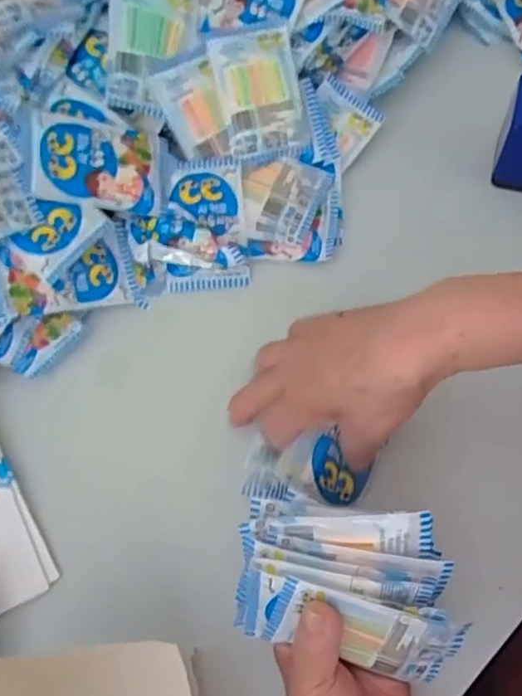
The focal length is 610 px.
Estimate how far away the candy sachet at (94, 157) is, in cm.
45.5
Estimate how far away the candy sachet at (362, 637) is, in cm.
32.9
